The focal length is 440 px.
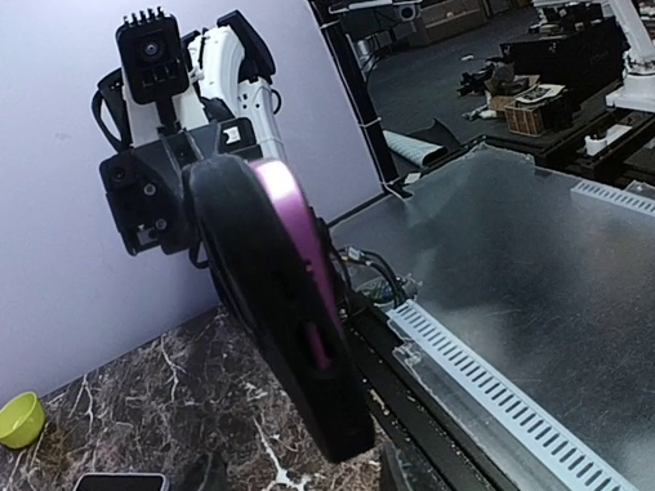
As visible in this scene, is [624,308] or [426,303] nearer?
[624,308]

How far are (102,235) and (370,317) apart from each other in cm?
49.6

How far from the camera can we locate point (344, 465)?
392 millimetres

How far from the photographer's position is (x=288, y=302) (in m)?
0.078

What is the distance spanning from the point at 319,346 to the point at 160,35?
210mm

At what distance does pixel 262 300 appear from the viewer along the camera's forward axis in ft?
0.253

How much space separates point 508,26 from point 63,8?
246.10 inches

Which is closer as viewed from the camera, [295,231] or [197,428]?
[295,231]

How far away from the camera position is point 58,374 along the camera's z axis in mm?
772

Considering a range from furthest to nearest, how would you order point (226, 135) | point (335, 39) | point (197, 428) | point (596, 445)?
point (335, 39)
point (197, 428)
point (596, 445)
point (226, 135)

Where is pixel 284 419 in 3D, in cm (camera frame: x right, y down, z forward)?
(-4.7, 19.7, 47.4)

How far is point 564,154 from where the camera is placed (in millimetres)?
734

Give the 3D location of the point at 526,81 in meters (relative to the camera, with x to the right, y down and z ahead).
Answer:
(1.600, -1.279, 3.116)

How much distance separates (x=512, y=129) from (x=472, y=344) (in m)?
3.001

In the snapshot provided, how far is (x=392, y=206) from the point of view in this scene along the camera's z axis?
2.735ft

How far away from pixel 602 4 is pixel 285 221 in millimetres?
4459

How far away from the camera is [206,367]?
611 mm

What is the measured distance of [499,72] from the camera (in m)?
3.404

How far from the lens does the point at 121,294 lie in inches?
30.35

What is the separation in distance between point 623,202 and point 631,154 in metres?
0.180

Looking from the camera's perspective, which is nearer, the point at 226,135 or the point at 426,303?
the point at 226,135

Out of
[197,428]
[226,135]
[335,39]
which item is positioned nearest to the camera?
[226,135]

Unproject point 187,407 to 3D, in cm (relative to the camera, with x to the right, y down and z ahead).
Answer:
(-18.4, 21.8, 54.4)
